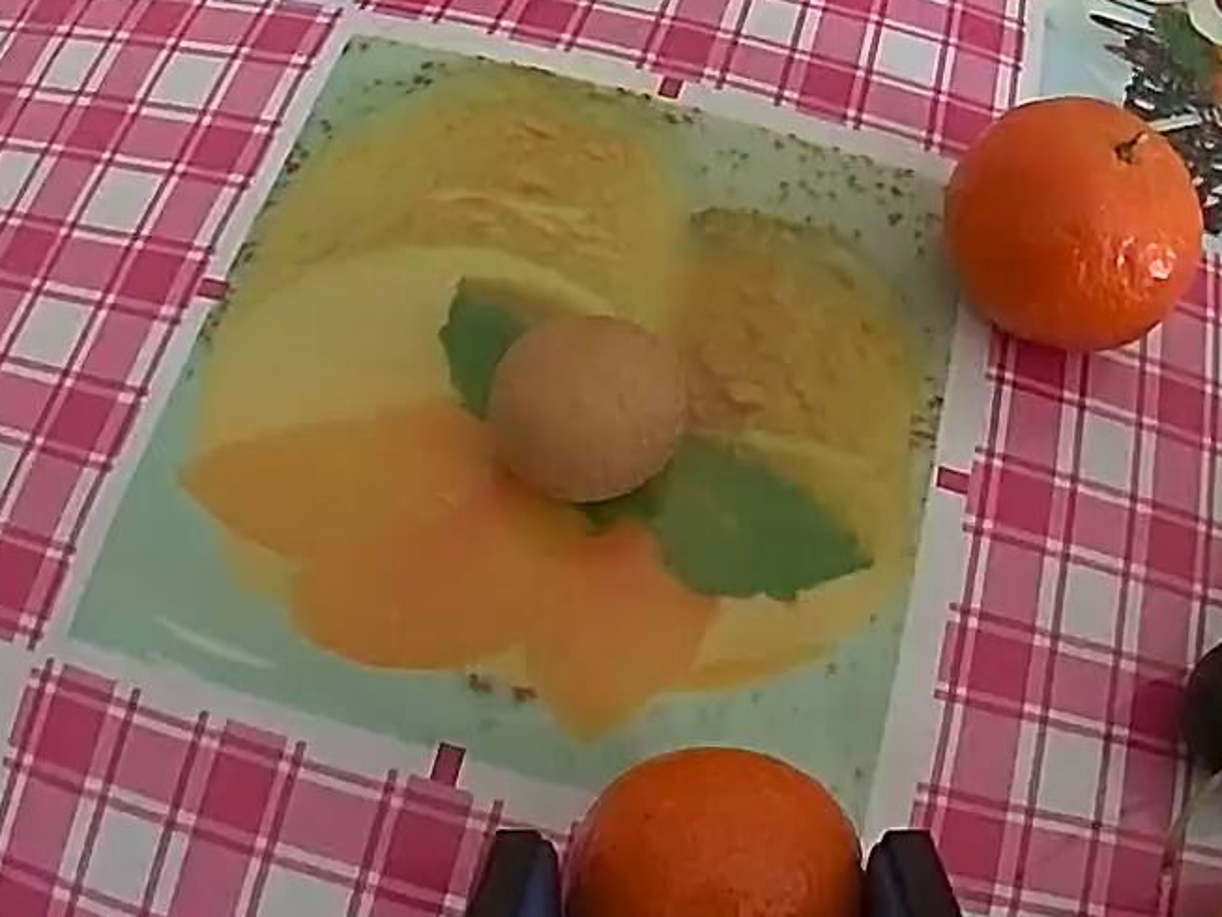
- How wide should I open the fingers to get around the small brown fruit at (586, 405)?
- roughly 2.5 centimeters
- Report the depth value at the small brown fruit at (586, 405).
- roughly 14.5 centimeters
